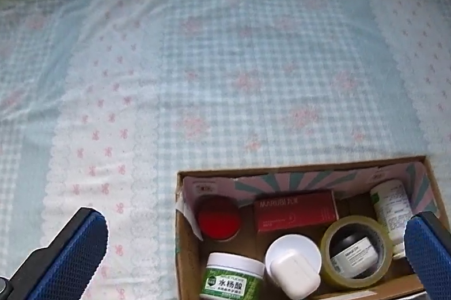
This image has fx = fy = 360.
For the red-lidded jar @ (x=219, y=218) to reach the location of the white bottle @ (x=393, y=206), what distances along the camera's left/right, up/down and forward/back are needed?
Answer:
right 22.8 cm, up 0.8 cm, forward 1.0 cm
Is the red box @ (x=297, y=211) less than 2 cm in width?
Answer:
no
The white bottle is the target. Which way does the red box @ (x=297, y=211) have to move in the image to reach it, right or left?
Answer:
right
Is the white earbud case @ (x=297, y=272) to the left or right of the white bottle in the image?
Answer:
left
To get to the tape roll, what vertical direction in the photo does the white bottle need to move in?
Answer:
down
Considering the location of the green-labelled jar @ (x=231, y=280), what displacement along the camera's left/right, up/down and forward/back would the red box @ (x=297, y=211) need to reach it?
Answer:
left 7.9 cm, down 5.8 cm, back 8.1 cm
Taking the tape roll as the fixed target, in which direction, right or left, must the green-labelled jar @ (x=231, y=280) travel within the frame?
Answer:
right
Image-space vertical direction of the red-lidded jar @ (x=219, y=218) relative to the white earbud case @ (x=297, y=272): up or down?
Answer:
up
